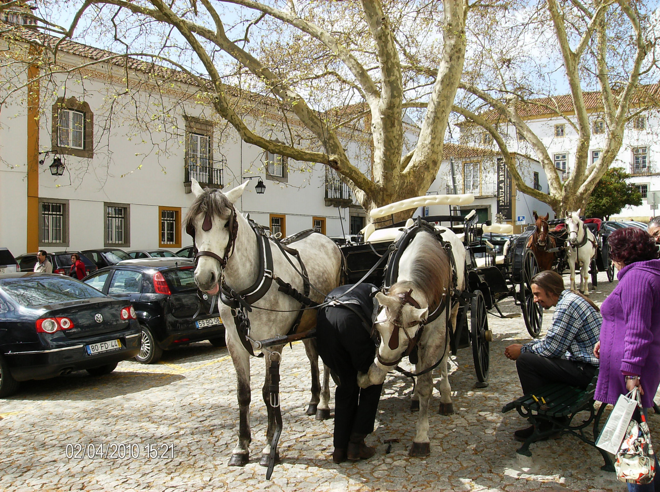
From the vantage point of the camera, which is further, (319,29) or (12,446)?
(319,29)

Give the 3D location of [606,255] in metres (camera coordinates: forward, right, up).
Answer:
(14.45, 7.98, -0.27)

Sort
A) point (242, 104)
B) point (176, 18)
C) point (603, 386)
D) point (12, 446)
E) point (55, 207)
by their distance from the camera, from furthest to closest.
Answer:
point (55, 207)
point (242, 104)
point (176, 18)
point (12, 446)
point (603, 386)

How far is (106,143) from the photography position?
19.2 metres

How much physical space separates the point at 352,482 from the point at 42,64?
9639 millimetres

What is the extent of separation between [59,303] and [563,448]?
223 inches

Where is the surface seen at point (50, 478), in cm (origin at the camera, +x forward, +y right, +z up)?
(358, -200, -166)

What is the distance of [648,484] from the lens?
2600 millimetres

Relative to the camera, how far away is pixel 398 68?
31.3 ft

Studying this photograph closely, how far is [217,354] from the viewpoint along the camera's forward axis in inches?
314

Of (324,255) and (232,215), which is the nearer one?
(232,215)

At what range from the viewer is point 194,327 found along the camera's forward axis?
24.7ft

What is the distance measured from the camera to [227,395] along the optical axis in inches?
216

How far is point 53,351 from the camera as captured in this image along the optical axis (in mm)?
5625

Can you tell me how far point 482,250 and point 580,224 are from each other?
15.3ft

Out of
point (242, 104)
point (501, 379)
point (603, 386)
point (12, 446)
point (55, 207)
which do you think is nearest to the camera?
point (603, 386)

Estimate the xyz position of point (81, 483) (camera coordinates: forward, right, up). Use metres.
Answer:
(3.49, -1.74, -1.66)

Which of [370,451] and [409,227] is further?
[409,227]

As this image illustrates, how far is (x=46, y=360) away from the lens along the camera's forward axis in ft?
18.3

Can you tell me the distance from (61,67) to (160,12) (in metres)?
2.44

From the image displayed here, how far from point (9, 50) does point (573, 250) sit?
12525 millimetres

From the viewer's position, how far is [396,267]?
406cm

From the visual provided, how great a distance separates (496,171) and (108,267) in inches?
965
